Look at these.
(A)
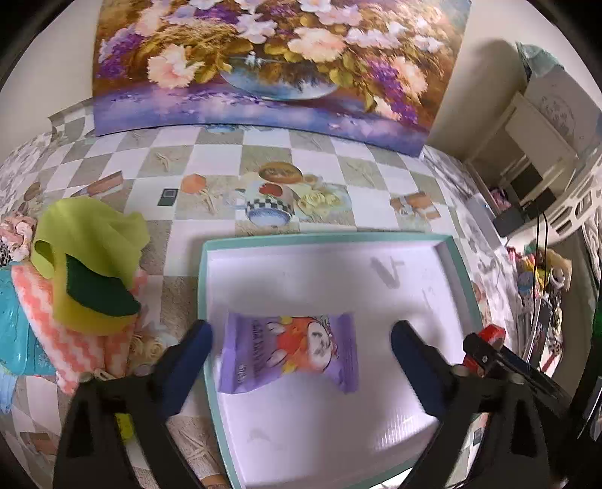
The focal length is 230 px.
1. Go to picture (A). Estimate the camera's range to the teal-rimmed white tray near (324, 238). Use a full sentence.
From where the picture was taken, the teal-rimmed white tray near (324, 238) is about 8.2in away.
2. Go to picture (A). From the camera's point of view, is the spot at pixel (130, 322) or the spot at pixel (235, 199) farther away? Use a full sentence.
Of the two, the spot at pixel (235, 199) and the spot at pixel (130, 322), the farther is the spot at pixel (235, 199).
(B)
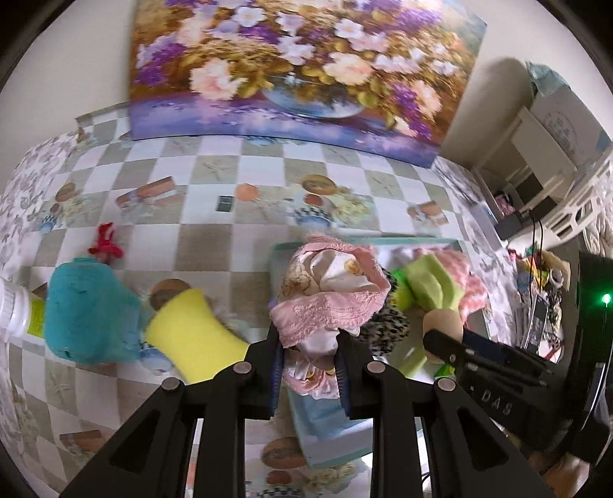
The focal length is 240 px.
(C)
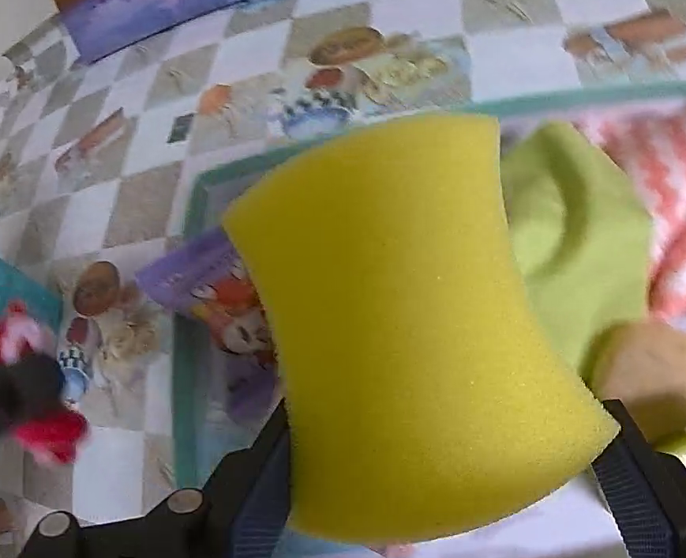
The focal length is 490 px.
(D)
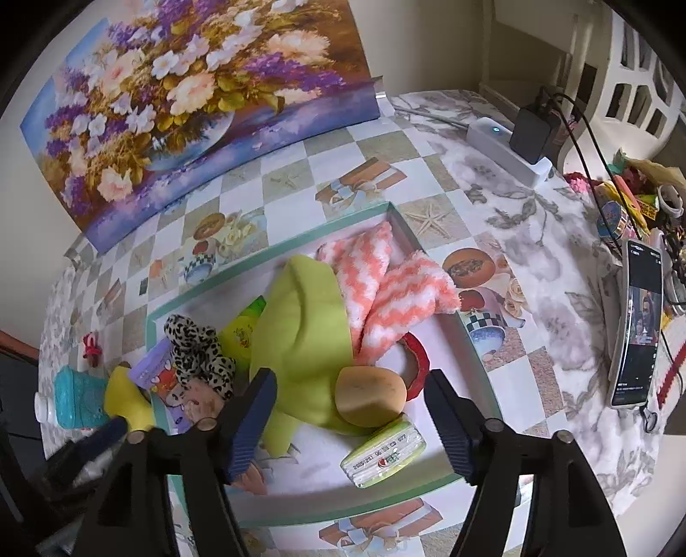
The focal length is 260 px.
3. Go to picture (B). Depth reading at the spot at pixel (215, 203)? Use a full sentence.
The distance between the lens and the spot at pixel (215, 203) is 10.8in.
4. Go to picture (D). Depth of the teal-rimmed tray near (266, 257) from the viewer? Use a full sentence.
The estimated depth of the teal-rimmed tray near (266, 257) from the camera is 9.4in.
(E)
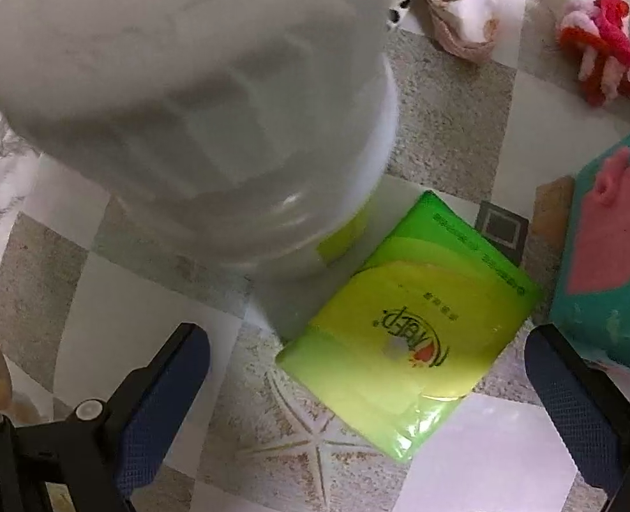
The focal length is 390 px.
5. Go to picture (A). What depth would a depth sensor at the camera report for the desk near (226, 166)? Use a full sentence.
Along the camera's viewing axis, the desk near (226, 166) is 9.9in out.
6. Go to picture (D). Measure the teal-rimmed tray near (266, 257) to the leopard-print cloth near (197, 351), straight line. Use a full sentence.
The estimated distance from the leopard-print cloth near (197, 351) to the teal-rimmed tray near (266, 257) is 4.2in.
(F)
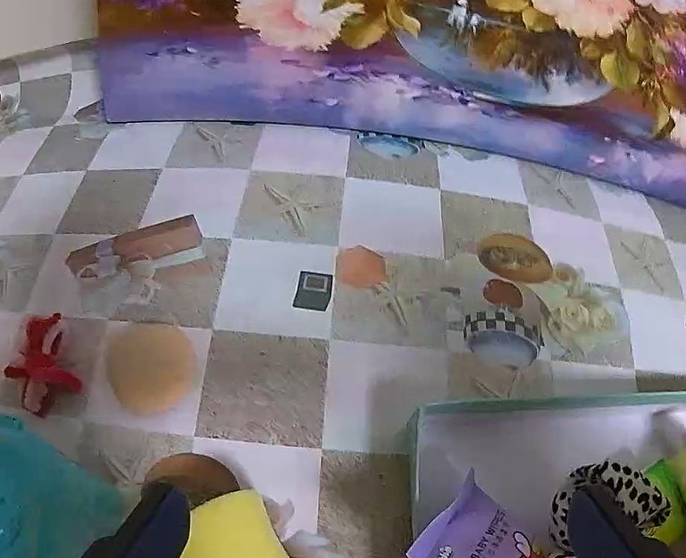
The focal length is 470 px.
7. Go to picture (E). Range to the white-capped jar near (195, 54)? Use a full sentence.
Measured from the camera, the white-capped jar near (195, 54) is 1.0in away.
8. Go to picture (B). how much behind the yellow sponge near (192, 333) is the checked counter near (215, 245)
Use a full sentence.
Subtracting the depth of the yellow sponge near (192, 333) from that of the checked counter near (215, 245) gives 2.8in.
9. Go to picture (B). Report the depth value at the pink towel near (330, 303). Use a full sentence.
From the lens, the pink towel near (330, 303) is about 4.0in away.
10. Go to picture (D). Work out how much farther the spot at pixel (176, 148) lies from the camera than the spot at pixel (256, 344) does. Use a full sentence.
Along the optical axis, the spot at pixel (176, 148) is offset behind the spot at pixel (256, 344) by 4.3in.
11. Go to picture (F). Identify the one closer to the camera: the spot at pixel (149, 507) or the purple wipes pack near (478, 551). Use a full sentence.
Between the spot at pixel (149, 507) and the purple wipes pack near (478, 551), the one that comes first in depth is the spot at pixel (149, 507).
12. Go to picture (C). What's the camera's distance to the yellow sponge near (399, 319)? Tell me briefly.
The depth of the yellow sponge near (399, 319) is 3.8in.
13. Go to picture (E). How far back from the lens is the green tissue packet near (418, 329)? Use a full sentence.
The camera depth at the green tissue packet near (418, 329) is 3.7in.
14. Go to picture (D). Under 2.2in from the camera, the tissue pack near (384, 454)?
Nope
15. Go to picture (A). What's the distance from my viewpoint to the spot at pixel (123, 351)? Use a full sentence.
In camera coordinates, the spot at pixel (123, 351) has a depth of 5.3in.
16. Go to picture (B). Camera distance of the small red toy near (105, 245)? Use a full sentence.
The range from the camera to the small red toy near (105, 245) is 7.6in.
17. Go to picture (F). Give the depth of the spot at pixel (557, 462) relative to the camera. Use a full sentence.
The distance between the lens and the spot at pixel (557, 462) is 8.7in.
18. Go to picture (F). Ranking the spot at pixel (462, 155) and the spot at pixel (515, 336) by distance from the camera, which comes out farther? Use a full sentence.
Between the spot at pixel (462, 155) and the spot at pixel (515, 336), the greater distance from the camera belongs to the spot at pixel (462, 155).
